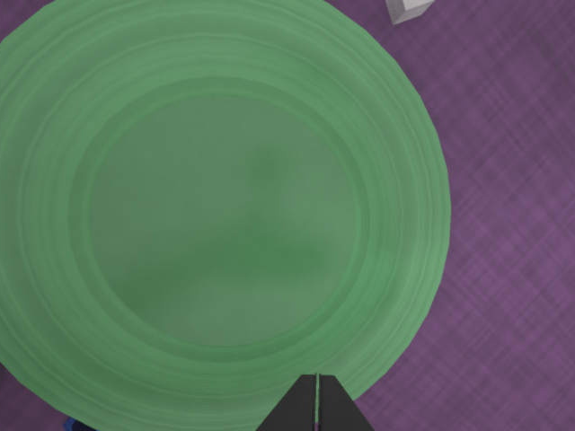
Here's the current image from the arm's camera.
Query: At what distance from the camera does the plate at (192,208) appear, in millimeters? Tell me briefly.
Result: Measured from the camera, the plate at (192,208) is 185 mm away.
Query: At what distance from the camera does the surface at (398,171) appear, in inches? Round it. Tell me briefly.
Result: The estimated depth of the surface at (398,171) from the camera is 7 in.
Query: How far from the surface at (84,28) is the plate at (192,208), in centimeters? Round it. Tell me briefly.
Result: The distance separating the plate at (192,208) and the surface at (84,28) is roughly 9 cm.
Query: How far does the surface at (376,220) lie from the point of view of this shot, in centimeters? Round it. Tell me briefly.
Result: The camera sees the surface at (376,220) at a depth of 19 cm.
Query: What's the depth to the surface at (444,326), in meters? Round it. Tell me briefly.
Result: Seen from the camera, the surface at (444,326) lies at a depth of 0.21 m.
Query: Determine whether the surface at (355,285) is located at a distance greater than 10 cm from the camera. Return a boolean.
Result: true
